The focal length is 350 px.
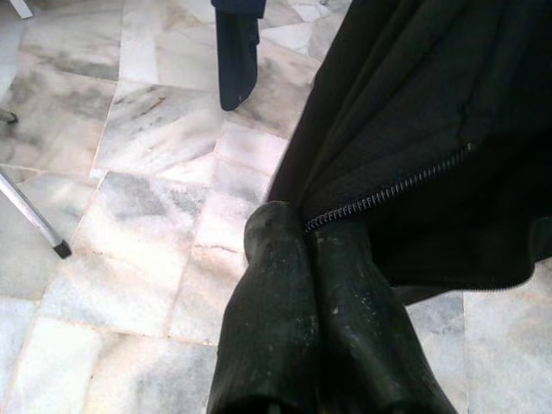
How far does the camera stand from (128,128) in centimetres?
89.7

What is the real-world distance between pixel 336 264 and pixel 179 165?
2.731ft

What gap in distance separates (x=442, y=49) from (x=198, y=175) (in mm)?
798

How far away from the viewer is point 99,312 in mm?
683

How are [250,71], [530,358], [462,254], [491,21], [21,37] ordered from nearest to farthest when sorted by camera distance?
[491,21], [462,254], [530,358], [250,71], [21,37]

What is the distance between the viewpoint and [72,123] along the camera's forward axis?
89.8 cm

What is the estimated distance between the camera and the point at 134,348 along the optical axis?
0.66 meters

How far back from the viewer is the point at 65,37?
3.462 ft

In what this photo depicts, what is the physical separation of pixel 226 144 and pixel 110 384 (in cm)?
57.5

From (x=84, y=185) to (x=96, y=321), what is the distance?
0.33m

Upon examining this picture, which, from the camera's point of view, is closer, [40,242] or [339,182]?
[339,182]

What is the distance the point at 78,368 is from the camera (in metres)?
0.64

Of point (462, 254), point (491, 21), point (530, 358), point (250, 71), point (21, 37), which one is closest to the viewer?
point (491, 21)

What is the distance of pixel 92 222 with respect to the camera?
0.77 meters

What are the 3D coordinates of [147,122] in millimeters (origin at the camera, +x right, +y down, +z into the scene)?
(-339, -237, 906)

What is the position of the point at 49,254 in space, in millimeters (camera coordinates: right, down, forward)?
(-483, 88, 735)

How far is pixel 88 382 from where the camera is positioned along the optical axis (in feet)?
2.05

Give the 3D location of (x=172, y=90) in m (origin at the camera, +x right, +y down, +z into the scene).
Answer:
(-0.288, -0.340, 0.961)

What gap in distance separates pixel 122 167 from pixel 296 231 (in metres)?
0.86

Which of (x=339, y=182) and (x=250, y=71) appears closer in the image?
(x=339, y=182)

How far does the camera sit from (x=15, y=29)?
3.500 ft

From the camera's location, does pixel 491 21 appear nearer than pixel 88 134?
Yes

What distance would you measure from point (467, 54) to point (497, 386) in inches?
30.74
